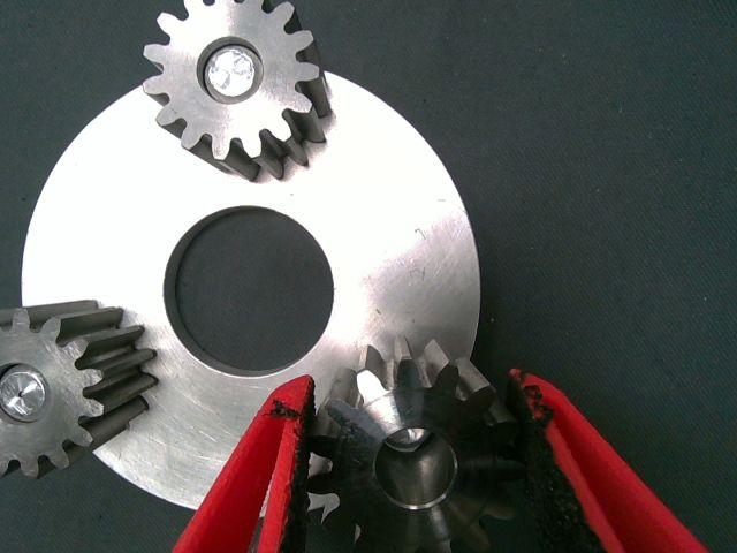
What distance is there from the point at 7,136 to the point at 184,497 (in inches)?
4.94

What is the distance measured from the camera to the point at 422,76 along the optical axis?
138mm

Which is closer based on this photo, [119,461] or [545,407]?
[545,407]

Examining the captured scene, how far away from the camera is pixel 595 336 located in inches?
5.52

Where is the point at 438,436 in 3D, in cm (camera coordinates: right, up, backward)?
(1.1, -3.0, -8.1)

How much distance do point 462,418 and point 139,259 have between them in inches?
4.09

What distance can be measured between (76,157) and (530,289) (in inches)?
5.65

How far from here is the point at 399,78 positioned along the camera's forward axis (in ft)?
0.453

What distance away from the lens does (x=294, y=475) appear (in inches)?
2.77

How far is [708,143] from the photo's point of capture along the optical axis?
13.9 cm

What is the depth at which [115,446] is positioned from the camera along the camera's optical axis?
0.438ft

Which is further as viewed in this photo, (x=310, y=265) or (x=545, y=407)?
(x=310, y=265)

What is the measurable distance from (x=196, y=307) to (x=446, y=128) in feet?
0.317

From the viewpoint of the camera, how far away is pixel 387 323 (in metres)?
0.132

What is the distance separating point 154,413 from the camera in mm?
133

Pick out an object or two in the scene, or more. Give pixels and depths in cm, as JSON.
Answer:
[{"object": "round steel plate", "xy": [404, 242], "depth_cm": 13.1}, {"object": "smaller gear", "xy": [409, 462], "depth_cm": 8.7}]

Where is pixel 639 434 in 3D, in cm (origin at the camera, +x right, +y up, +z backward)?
(8.5, -5.3, -14.1)
